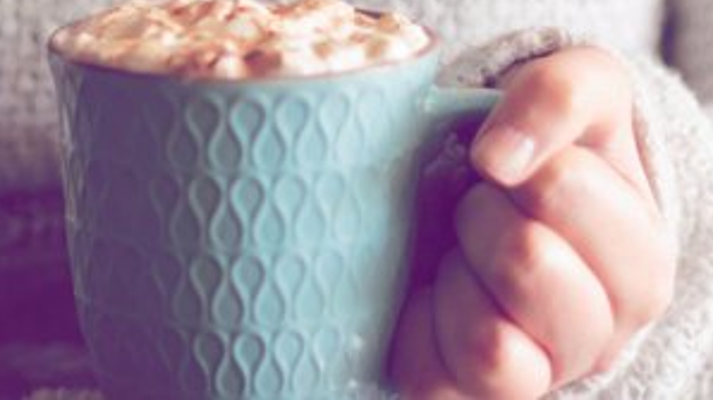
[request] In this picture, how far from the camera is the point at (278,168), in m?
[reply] approx. 0.562 m
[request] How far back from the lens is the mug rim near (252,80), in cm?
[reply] approx. 55.2 cm
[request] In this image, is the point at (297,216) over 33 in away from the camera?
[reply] no
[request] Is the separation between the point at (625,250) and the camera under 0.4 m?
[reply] no
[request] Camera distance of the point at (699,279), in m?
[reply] approx. 0.708 m
